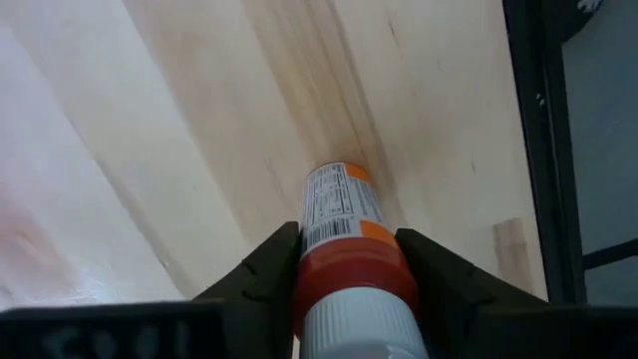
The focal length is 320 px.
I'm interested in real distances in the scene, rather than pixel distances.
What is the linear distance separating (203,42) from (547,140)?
0.522 ft

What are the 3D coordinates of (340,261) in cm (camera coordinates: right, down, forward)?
(0.4, 1.9, 7.7)

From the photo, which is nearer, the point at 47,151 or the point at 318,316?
the point at 318,316

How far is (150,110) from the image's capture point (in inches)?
5.42

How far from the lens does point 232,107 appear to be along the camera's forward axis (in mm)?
139

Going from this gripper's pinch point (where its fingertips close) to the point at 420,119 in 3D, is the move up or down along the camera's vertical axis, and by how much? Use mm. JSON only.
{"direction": "up", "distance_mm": 48}

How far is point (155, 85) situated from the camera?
0.441ft

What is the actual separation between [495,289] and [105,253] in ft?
0.570

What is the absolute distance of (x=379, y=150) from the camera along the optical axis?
5.83 inches

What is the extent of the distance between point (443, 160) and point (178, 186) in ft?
0.407

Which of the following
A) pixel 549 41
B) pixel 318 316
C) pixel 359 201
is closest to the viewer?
pixel 318 316

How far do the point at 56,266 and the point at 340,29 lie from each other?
0.590ft

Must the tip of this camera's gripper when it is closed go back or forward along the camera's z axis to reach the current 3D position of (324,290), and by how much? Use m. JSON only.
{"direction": "back", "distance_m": 0.036}

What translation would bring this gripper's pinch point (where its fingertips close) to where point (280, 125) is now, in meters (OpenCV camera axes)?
(-0.028, -0.045, 0.033)

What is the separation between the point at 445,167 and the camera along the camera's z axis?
6.00 inches

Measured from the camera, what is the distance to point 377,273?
2.94 inches

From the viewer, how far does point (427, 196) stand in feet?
0.516

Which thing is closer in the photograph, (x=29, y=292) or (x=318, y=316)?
(x=318, y=316)

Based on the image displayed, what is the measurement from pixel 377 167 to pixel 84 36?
0.133 m

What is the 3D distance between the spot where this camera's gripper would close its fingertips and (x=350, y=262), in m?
0.033

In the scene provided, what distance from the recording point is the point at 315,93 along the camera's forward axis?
138 mm

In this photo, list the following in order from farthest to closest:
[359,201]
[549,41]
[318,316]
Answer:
1. [549,41]
2. [359,201]
3. [318,316]

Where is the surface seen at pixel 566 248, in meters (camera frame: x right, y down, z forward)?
(0.131, 0.035, 0.170)

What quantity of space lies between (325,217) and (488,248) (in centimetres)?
11.6

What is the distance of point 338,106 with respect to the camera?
0.140 m

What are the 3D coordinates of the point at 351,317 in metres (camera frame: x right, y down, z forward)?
(0.006, 0.027, 0.065)
